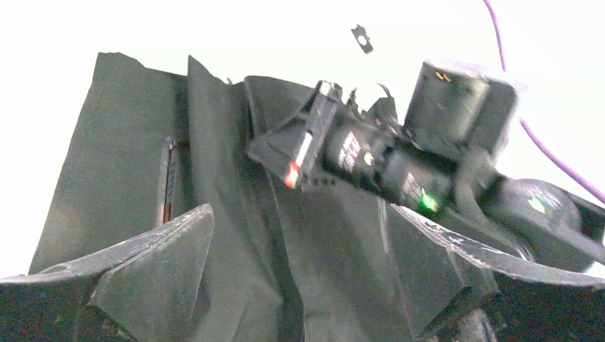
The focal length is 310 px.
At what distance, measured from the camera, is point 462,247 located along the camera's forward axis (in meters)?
0.09

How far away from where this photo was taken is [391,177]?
232 millimetres

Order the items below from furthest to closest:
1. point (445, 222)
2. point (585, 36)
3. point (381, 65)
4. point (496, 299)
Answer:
1. point (381, 65)
2. point (585, 36)
3. point (445, 222)
4. point (496, 299)

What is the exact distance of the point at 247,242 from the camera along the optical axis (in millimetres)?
301

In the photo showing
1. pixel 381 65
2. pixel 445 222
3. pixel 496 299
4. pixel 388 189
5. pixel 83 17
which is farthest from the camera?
pixel 381 65

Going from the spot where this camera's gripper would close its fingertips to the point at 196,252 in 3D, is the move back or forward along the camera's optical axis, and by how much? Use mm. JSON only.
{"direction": "back", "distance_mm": 23}

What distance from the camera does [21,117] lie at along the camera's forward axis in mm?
275

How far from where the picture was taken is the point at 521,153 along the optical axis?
1.595ft

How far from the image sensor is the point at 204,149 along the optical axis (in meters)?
0.31

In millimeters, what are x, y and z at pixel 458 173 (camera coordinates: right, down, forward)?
(103, -1, 203)

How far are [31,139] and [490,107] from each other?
0.37 m

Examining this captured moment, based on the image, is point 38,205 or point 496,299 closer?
point 496,299

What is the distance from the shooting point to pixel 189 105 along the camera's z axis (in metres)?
0.32

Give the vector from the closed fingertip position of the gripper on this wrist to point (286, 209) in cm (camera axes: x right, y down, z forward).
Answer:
(-1.8, 2.2, 20.8)

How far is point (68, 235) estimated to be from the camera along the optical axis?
0.816 ft

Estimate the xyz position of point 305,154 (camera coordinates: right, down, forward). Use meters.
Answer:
(0.001, -0.016, 0.260)

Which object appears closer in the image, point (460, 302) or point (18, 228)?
point (460, 302)

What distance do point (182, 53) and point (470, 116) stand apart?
13.43 inches

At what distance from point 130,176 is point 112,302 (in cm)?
25.3

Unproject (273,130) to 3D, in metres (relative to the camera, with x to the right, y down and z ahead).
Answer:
(-0.031, -0.045, 0.309)

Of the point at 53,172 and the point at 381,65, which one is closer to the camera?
the point at 53,172

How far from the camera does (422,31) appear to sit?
55.0 cm

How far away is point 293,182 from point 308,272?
0.13m

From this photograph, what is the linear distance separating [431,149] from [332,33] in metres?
0.38

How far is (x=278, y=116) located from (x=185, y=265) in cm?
31.4

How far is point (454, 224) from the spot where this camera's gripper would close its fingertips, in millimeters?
108

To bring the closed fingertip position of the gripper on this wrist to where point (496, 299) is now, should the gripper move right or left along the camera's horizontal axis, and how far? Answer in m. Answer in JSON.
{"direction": "right", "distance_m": 0.043}
